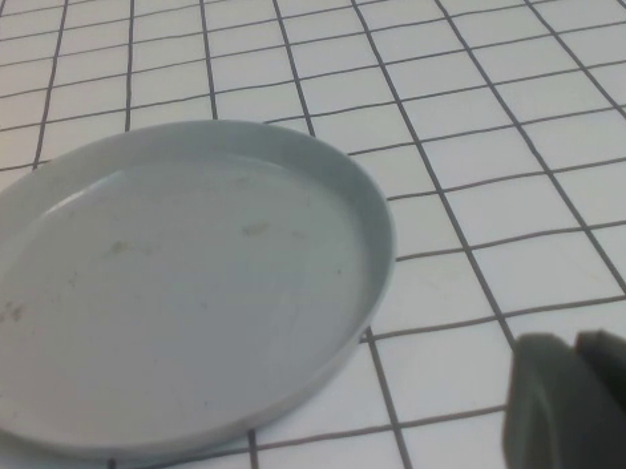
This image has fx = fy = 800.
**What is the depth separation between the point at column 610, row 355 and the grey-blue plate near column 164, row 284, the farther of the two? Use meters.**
approximately 0.227 m

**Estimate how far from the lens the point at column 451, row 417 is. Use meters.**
approximately 0.274 m

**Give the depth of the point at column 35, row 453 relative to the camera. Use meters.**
approximately 0.279 m

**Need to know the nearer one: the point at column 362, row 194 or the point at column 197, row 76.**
the point at column 362, row 194

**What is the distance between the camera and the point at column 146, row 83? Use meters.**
approximately 0.472 m

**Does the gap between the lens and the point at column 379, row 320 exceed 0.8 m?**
no

